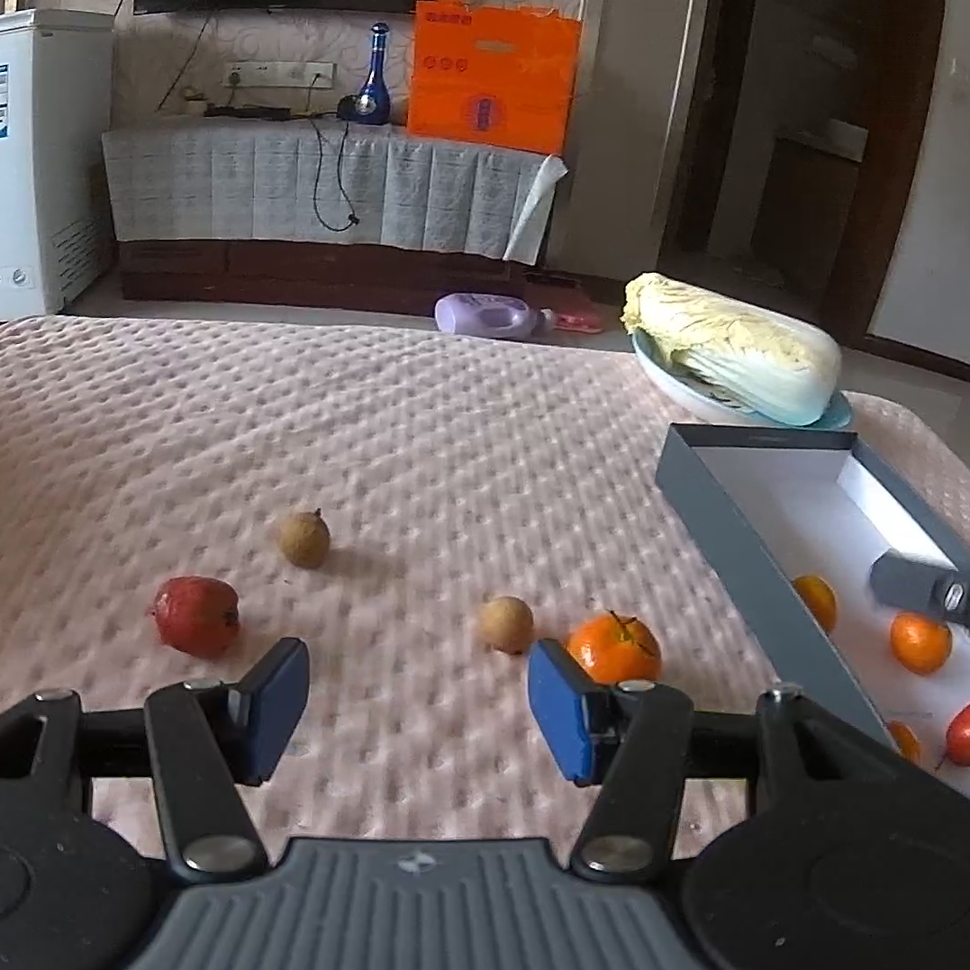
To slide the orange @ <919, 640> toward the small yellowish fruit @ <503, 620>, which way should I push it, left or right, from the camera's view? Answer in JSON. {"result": "left"}
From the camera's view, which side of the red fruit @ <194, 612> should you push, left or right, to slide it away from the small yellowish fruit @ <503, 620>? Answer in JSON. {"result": "right"}
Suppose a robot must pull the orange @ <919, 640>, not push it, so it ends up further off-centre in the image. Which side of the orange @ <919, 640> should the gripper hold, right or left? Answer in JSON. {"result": "right"}
